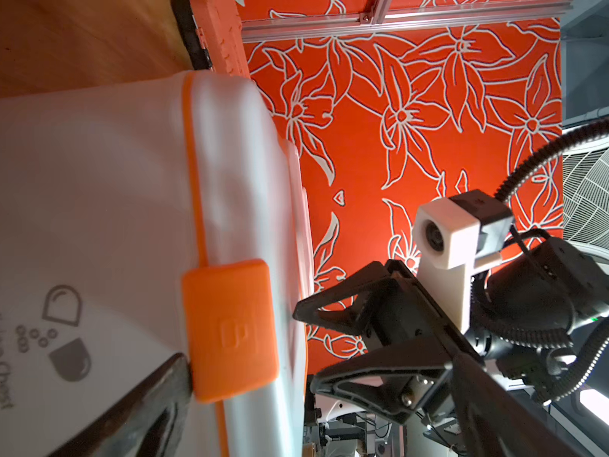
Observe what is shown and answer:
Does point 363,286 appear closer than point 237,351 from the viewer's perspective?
No

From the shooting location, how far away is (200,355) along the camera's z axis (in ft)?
0.327

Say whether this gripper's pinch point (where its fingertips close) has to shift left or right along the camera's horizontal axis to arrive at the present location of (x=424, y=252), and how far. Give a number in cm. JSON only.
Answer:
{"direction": "right", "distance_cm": 7.0}

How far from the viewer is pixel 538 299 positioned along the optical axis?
0.594ft

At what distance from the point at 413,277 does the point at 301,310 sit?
94mm

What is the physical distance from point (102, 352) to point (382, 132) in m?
0.732

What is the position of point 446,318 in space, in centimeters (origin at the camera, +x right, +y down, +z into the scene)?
(9.8, 5.8, 17.1)

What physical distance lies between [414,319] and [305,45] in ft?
2.422

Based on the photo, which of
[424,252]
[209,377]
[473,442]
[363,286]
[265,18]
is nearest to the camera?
[473,442]

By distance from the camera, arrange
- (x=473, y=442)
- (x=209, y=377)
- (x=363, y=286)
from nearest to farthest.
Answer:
(x=473, y=442) < (x=209, y=377) < (x=363, y=286)

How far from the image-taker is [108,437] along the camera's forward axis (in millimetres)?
65

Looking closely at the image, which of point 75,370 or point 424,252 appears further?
point 424,252

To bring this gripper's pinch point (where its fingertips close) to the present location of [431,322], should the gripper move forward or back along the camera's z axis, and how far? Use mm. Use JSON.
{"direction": "forward", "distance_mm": 73}

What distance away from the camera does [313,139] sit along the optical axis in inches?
28.24

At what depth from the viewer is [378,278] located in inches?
8.09

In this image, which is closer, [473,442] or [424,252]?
[473,442]

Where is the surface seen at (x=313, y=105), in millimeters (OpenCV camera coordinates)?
(29, -322, 706)

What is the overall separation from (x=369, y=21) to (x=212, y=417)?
32.32 inches

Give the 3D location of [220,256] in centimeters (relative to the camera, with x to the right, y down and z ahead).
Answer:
(-3.2, 1.0, 10.2)

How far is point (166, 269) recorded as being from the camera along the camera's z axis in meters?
0.103

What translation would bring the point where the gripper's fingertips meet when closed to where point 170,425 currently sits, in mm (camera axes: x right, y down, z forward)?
(-51, 12, -8)

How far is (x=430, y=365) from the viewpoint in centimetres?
15.3

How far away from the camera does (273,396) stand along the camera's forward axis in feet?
0.396

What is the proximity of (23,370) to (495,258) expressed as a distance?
0.779 feet

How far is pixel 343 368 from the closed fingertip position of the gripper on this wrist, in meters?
0.078

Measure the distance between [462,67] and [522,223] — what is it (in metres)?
0.454

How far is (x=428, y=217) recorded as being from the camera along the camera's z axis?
14.7 centimetres
